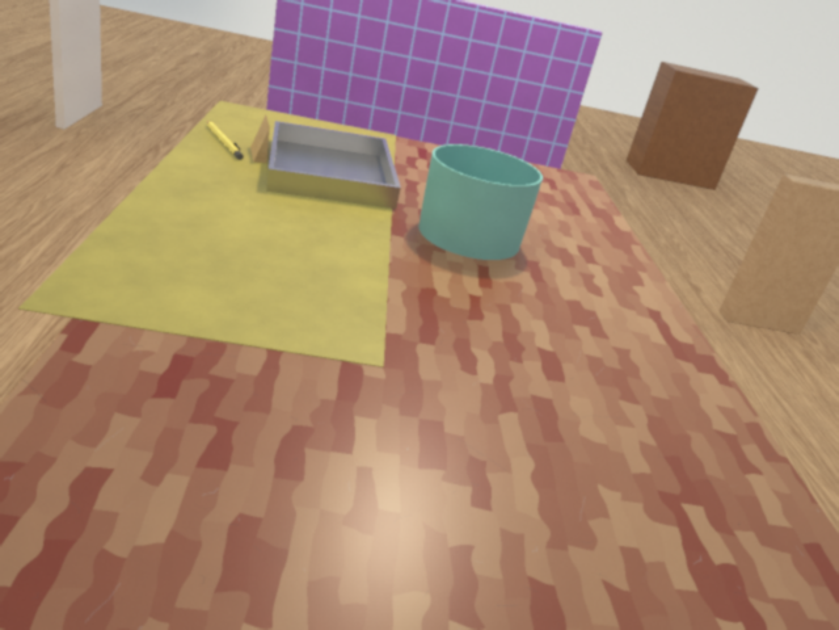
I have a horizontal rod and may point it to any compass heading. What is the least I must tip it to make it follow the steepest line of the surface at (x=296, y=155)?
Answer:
~0°
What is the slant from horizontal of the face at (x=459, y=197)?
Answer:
~89°
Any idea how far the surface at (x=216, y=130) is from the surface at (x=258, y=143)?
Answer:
~9cm
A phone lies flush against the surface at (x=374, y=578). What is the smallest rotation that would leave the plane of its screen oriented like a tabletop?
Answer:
~0°
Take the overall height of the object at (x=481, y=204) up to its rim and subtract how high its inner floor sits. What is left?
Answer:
~9cm
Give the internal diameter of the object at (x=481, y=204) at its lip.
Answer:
~13cm
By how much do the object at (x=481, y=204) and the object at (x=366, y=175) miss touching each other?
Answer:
~4cm
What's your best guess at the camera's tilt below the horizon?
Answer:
~29°
